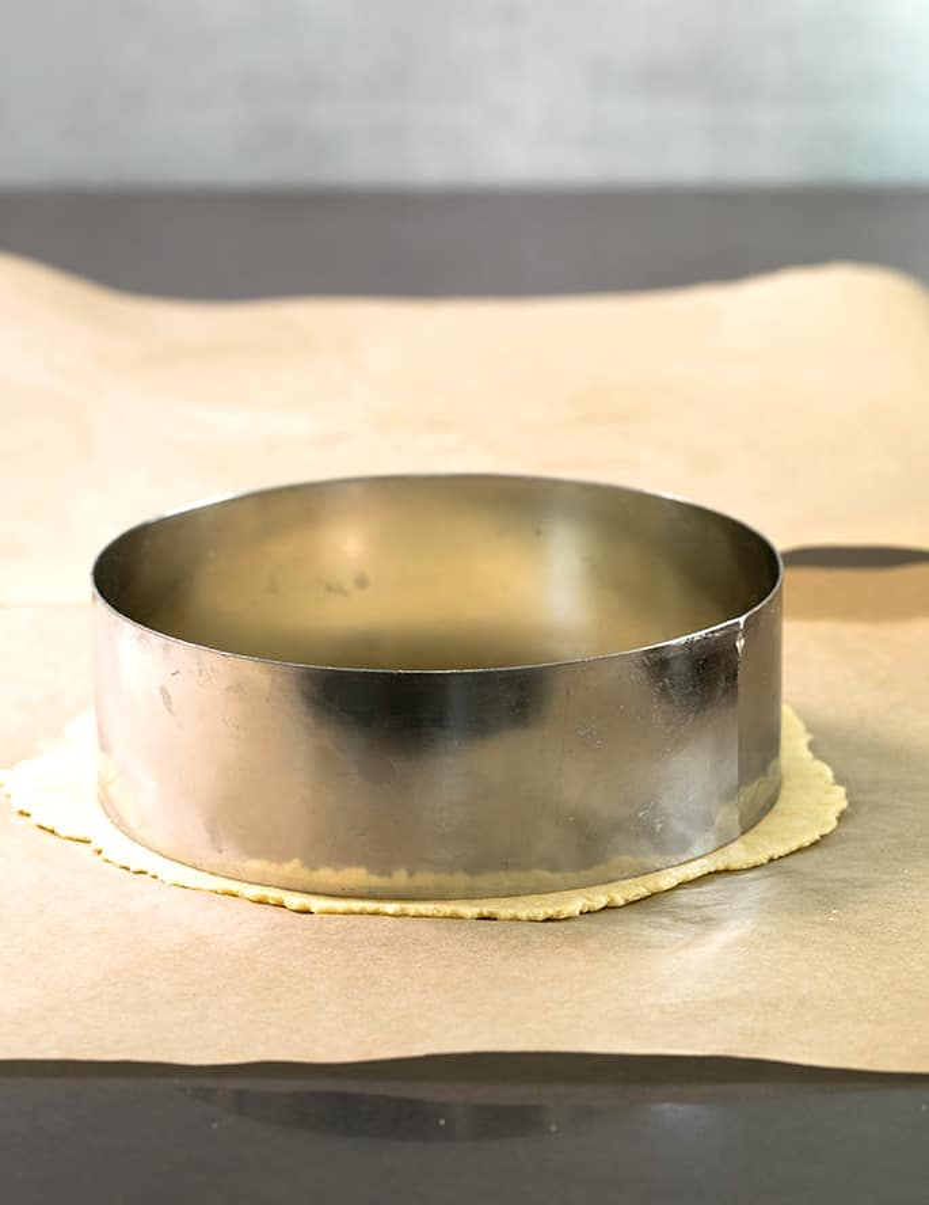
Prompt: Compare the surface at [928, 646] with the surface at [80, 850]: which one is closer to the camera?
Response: the surface at [80, 850]

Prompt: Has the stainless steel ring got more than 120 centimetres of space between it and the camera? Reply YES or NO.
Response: NO

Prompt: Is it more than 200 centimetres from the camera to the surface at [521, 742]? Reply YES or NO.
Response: NO

